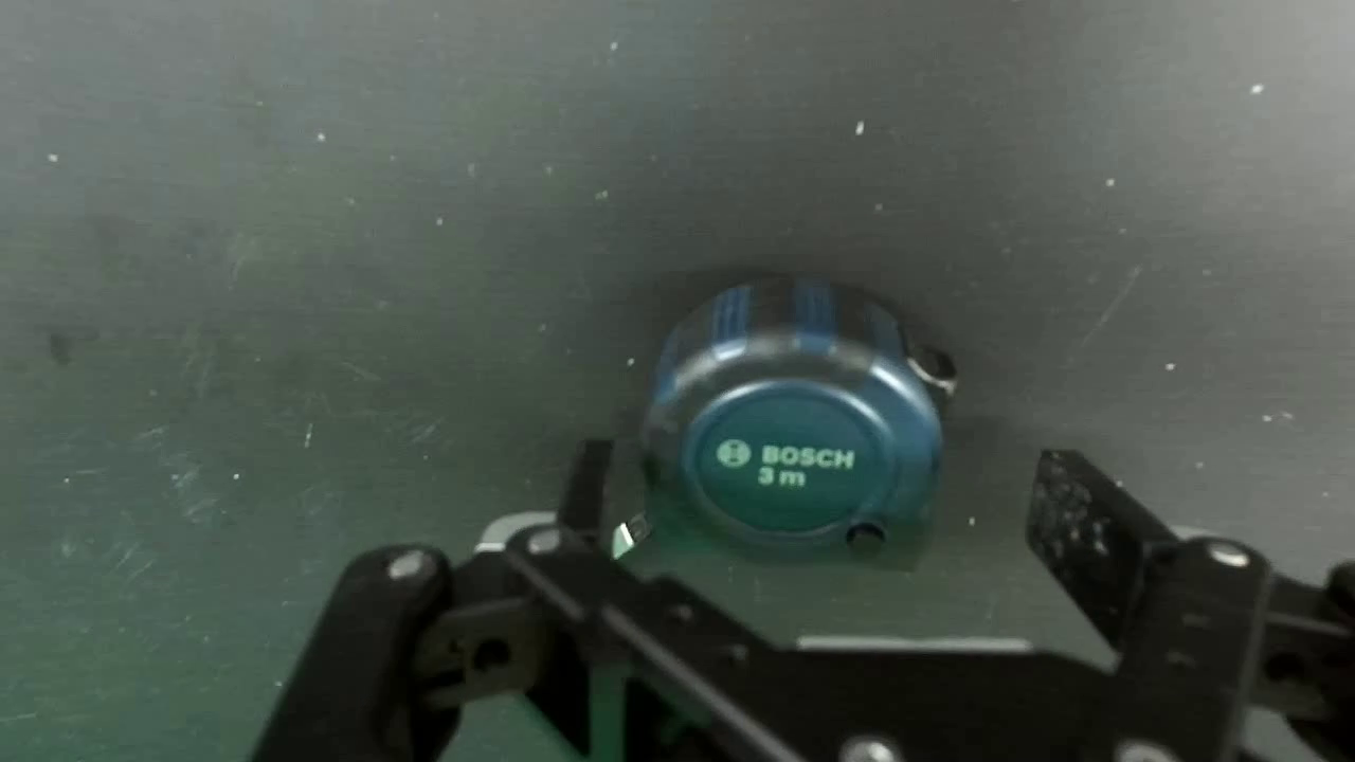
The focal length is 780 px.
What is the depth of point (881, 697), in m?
0.08
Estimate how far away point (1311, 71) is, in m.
0.14
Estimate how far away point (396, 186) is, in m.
0.17
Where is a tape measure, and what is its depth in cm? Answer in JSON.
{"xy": [792, 419], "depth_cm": 14.7}
